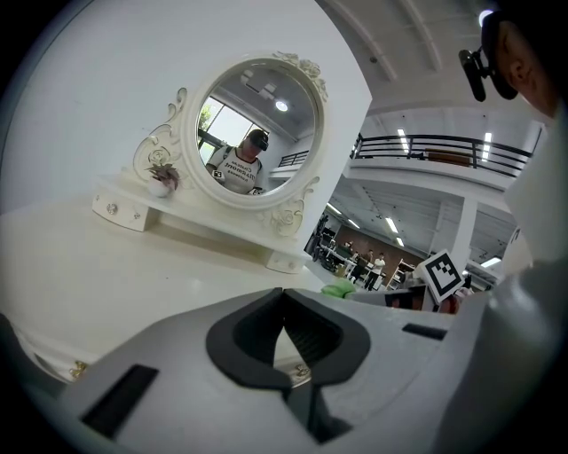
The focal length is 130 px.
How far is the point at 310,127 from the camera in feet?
1.698

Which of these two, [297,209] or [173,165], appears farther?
[297,209]

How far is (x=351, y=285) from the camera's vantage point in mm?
224

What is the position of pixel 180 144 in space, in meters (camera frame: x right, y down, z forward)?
(-0.305, -0.235, 0.299)

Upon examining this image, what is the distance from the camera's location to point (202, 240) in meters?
0.398

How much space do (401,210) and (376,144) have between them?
2077 mm

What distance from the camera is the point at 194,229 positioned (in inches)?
15.76

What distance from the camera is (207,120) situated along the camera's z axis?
1.092 feet

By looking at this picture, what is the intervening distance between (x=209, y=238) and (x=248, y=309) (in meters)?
0.433

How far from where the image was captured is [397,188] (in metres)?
2.229

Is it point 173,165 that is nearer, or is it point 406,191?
point 173,165

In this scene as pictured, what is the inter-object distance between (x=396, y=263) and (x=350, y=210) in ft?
9.921

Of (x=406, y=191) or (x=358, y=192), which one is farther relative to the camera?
(x=358, y=192)

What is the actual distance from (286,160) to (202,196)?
0.347 metres

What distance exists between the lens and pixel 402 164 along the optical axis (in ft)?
6.413

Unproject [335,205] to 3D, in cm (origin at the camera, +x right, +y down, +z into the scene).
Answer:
(187.0, -73.6, 476.1)

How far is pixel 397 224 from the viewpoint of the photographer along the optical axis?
13.825ft

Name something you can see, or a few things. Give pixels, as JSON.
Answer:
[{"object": "oval mirror", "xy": [256, 132]}]
